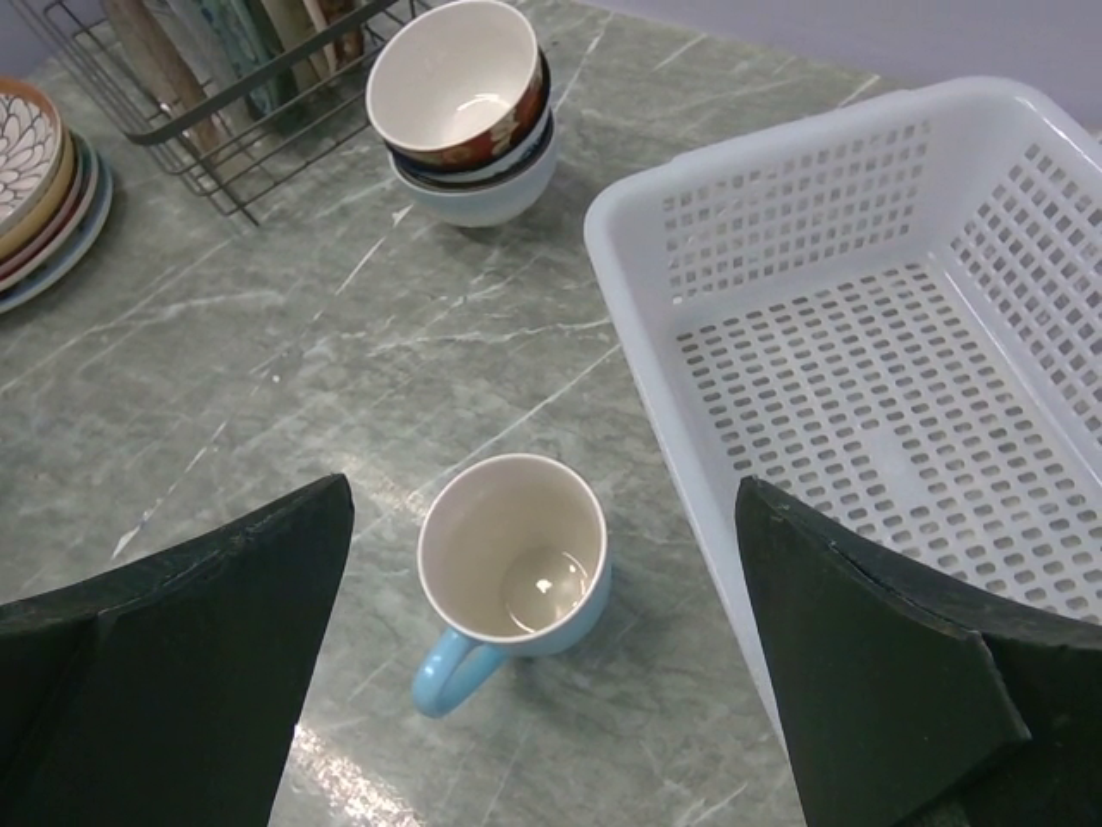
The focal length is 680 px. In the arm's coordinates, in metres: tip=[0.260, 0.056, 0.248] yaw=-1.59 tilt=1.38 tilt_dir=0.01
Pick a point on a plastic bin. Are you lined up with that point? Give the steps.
Plastic bin: at (854, 293)
Going straight down, the gripper lands at: (619, 663)
Offset right in the picture ≈ 0.161 m
Offset up in the picture ≈ 0.224 m
Picture right, in the arm's axes = (cos(yaw), sin(yaw)) = (cos(-1.59), sin(-1.59)) = (-0.019, -1.000)
Picture up, in the arm's axes = (-sin(yaw), cos(yaw)) = (1.000, -0.019)
Move = offset right × picture right + offset up × picture up = 0.161 × (-0.019, -1.000) + 0.224 × (1.000, -0.019) = (0.221, -0.165) m
Goal = tip + move = (0.260, 0.056) + (0.221, -0.165) = (0.481, -0.109) m
Length of the move = √(0.221² + (-0.165)²) = 0.276 m
Lined up (within 0.02 m)? 0.276 ≥ 0.02, so no
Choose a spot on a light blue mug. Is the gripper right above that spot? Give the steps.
Light blue mug: at (513, 567)
Going straight down, the gripper lands at: (619, 663)
Offset right in the picture ≈ -0.056 m
Offset up in the picture ≈ 0.049 m
Picture right, in the arm's axes = (cos(yaw), sin(yaw)) = (cos(-1.59), sin(-1.59)) = (-0.019, -1.000)
Picture up, in the arm's axes = (-sin(yaw), cos(yaw)) = (1.000, -0.019)
Move = offset right × picture right + offset up × picture up = -0.056 × (-0.019, -1.000) + 0.049 × (1.000, -0.019) = (0.050, 0.055) m
Goal = tip + move = (0.260, 0.056) + (0.050, 0.055) = (0.310, 0.111) m
Length of the move = √(0.050² + 0.055²) = 0.074 m
Lined up (within 0.02 m)? 0.074 ≥ 0.02, so no
